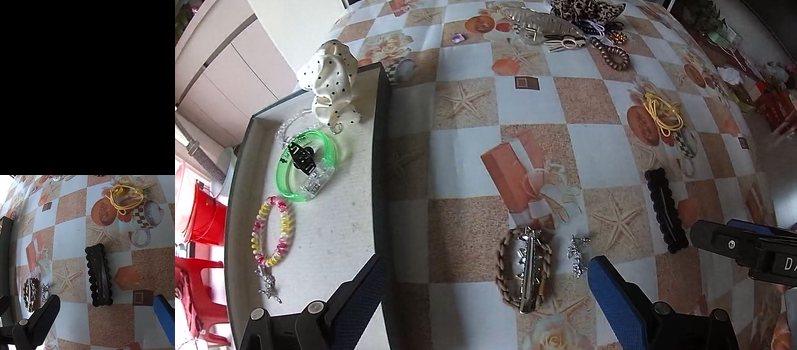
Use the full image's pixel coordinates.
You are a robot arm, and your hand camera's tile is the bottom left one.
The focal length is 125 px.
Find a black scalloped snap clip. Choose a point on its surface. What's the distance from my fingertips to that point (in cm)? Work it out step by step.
Where the fingertips would meet: pixel (107, 296), depth ≈ 12.9 cm
Black scalloped snap clip: pixel (99, 278), depth ≈ 15.8 cm
Ahead = object depth − fingertip depth = 15.8 − 12.9 = 2.9 cm
Right of the fingertips ≈ -1.0 cm
Down from the fingertips ≈ -1.7 cm
Straight-line distance = √(ahead² + right² + down²) = √(2.9² + (-1.0)² + (-1.7)²) = 3.5 cm
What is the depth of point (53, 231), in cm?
20.6
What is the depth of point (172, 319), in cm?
7.2
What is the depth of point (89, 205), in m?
0.190
